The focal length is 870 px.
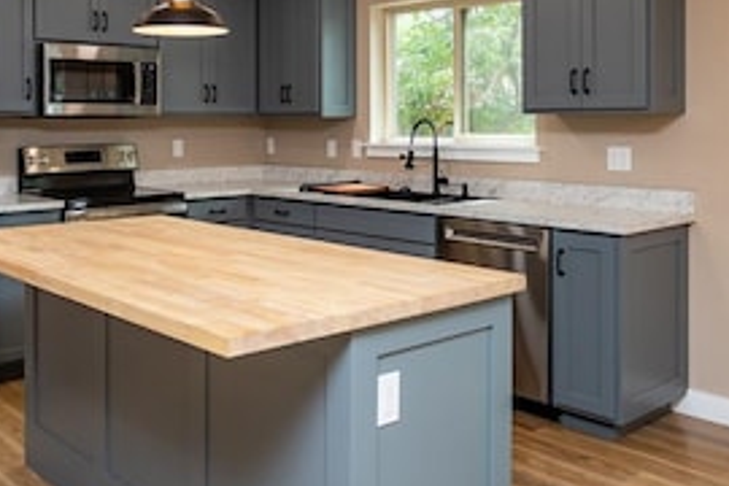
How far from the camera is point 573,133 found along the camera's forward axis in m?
4.40

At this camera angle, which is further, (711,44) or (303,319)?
(711,44)

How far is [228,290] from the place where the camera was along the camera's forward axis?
208 cm

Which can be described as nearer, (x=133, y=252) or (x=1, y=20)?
(x=133, y=252)

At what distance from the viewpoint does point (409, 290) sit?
2.10 meters

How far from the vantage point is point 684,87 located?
3966mm

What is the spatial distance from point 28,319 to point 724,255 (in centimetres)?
291

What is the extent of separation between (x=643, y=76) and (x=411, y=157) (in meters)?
1.65

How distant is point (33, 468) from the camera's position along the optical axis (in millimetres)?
3269

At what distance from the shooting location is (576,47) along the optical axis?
398 centimetres

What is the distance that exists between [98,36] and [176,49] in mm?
559

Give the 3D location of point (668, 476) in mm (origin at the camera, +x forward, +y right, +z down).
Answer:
(3425, 1094, 834)

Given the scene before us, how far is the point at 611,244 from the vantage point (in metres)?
3.62

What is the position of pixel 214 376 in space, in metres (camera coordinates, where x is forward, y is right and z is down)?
(2.36, -0.41, 0.35)

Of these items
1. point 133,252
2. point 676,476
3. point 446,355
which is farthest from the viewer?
point 676,476

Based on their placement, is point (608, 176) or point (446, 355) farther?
point (608, 176)

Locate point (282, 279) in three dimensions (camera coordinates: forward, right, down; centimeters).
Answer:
(224, -22, 9)

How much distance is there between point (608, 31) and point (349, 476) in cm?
262

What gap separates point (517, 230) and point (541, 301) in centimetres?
32

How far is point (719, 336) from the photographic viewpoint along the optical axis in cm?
400

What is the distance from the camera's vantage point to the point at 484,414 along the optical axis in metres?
2.34

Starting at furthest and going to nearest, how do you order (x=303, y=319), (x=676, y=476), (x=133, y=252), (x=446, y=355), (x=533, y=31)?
(x=533, y=31) > (x=676, y=476) > (x=133, y=252) > (x=446, y=355) > (x=303, y=319)

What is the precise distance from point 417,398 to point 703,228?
7.66ft
